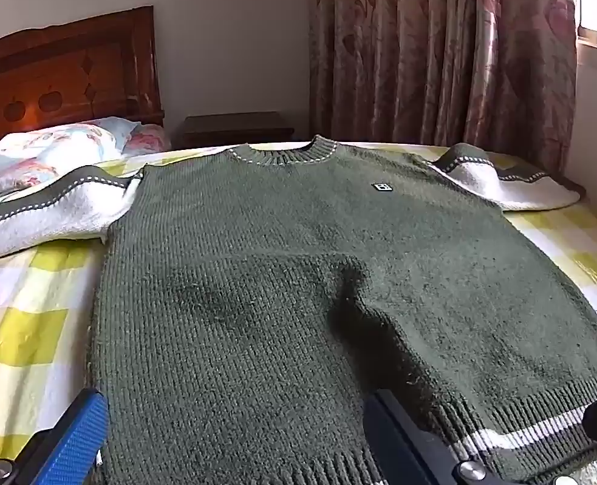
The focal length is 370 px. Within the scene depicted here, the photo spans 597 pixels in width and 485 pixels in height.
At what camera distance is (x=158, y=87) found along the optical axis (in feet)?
5.235

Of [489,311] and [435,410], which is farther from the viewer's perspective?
[489,311]

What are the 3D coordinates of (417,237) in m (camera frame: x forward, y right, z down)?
(0.333, 0.110, -0.006)

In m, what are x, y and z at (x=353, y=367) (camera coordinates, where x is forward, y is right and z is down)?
(0.205, 0.033, 0.070)

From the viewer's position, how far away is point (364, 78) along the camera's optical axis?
1.226m

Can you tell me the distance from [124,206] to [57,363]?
7.79 inches

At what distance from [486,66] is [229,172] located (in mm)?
563

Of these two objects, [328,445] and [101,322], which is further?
[101,322]

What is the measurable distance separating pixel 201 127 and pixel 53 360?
1.559 m

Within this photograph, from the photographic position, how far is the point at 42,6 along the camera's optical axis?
1.250 metres

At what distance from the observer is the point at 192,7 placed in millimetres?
1484

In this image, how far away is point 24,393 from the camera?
0.168 meters

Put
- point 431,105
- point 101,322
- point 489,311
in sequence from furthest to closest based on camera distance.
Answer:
point 431,105 > point 489,311 > point 101,322

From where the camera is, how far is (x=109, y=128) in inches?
49.46

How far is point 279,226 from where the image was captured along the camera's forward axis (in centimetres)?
34.0

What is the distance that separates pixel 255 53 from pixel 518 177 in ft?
4.914

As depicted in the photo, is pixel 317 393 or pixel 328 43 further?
pixel 328 43

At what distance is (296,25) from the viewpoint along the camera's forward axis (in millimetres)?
1626

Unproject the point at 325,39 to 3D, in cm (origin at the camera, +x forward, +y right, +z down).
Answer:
(144.9, 14.9, -87.7)

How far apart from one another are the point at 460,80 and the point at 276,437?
774 millimetres

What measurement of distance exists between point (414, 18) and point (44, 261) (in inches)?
39.57

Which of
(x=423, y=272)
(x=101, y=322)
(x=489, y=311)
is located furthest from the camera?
(x=423, y=272)

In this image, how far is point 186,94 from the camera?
1.700 meters
